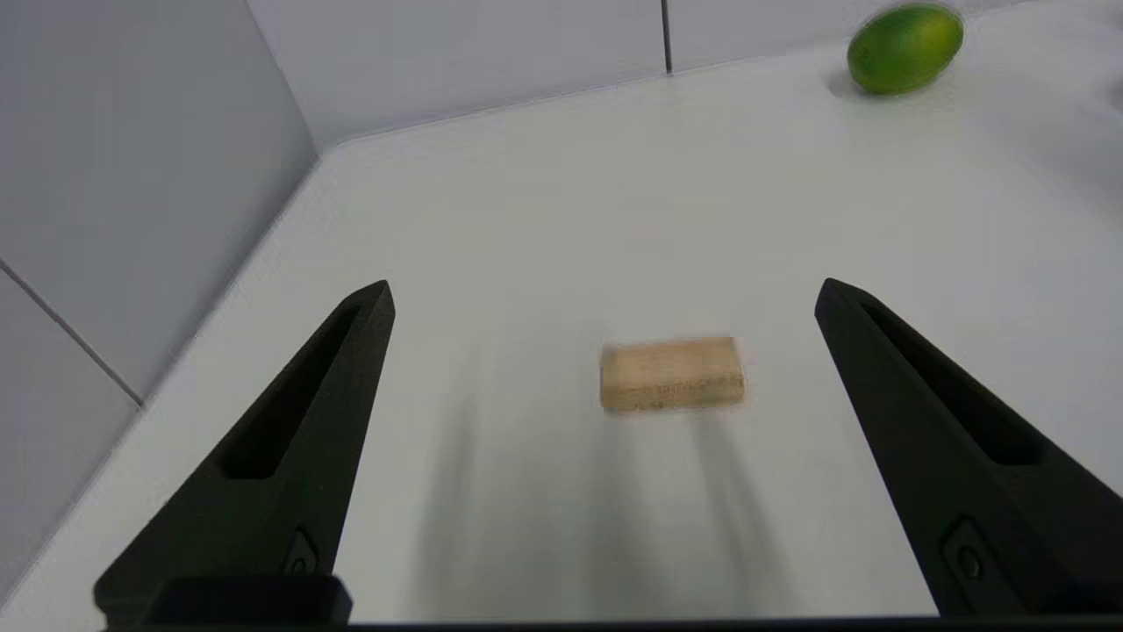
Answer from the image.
distance from camera to the green lime = 16 inches
estimated depth of the flat tan wooden block = 10 inches
